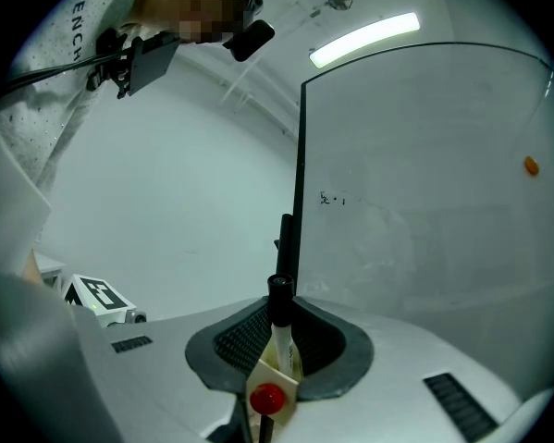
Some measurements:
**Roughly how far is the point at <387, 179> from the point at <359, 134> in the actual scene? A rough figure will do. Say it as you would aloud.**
twelve centimetres

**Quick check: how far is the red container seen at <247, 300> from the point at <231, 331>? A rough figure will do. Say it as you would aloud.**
not in the image

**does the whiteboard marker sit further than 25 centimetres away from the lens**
no

